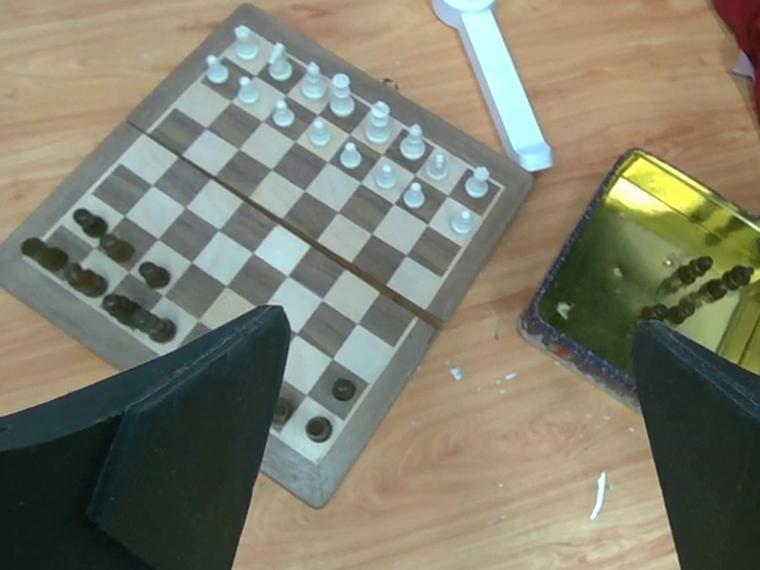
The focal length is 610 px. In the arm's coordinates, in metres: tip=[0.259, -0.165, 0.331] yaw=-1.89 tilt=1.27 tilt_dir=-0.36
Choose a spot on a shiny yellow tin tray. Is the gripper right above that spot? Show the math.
Shiny yellow tin tray: pixel (660, 228)
Going straight down, the gripper lands at: (403, 441)
Gap right in the image: about 0.207 m
Gap up in the image: about 0.177 m
Image right, in the arm's axes = (cos(yaw), sin(yaw)) = (cos(-1.89), sin(-1.89)) = (-0.314, -0.949)
Image up, in the arm's axes = (-sin(yaw), cos(yaw)) = (0.949, -0.314)
Move = gap right * image right + gap up * image up = 0.207 * (-0.314, -0.949) + 0.177 * (0.949, -0.314) = (0.103, -0.252) m
Goal = tip + move = (0.259, -0.165) + (0.103, -0.252) = (0.362, -0.417) m
Distance to move = sqrt(0.103^2 + (-0.252)^2) = 0.272 m
Lined up (within 0.02 m)? 0.272 >= 0.02, so no
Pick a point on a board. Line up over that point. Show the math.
Board: pixel (234, 204)
Going straight down, the gripper lands at: (403, 441)
Gap right in the image: about -0.135 m
Gap up in the image: about 0.161 m
Image right, in the arm's axes = (cos(yaw), sin(yaw)) = (cos(-1.89), sin(-1.89)) = (-0.314, -0.949)
Image up, in the arm's axes = (-sin(yaw), cos(yaw)) = (0.949, -0.314)
Move = gap right * image right + gap up * image up = -0.135 * (-0.314, -0.949) + 0.161 * (0.949, -0.314) = (0.195, 0.078) m
Goal = tip + move = (0.259, -0.165) + (0.195, 0.078) = (0.454, -0.087) m
Distance to move = sqrt(0.195^2 + 0.078^2) = 0.210 m
Lined up to begin with (within 0.02 m)? 0.210 >= 0.02, so no
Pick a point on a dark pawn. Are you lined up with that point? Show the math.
Dark pawn: pixel (92, 223)
Going straight down, the gripper lands at: (403, 441)
Gap right in the image: about -0.225 m
Gap up in the image: about 0.134 m
Image right, in the arm's axes = (cos(yaw), sin(yaw)) = (cos(-1.89), sin(-1.89)) = (-0.314, -0.949)
Image up, in the arm's axes = (-sin(yaw), cos(yaw)) = (0.949, -0.314)
Move = gap right * image right + gap up * image up = -0.225 * (-0.314, -0.949) + 0.134 * (0.949, -0.314) = (0.198, 0.171) m
Goal = tip + move = (0.259, -0.165) + (0.198, 0.171) = (0.457, 0.006) m
Distance to move = sqrt(0.198^2 + 0.171^2) = 0.262 m
Lined up (within 0.02 m)? 0.262 >= 0.02, so no
